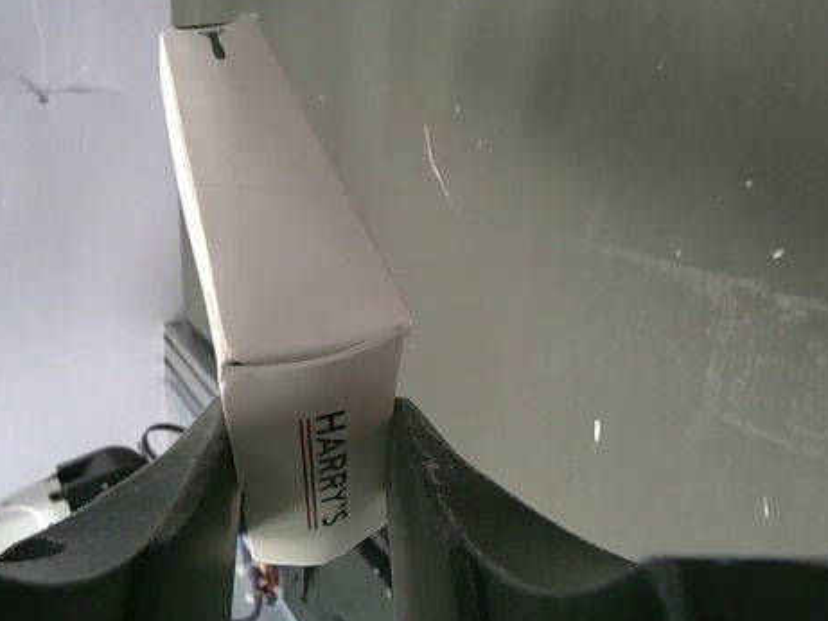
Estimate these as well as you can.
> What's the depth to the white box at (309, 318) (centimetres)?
11.7 centimetres
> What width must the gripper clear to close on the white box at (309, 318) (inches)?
1.3 inches
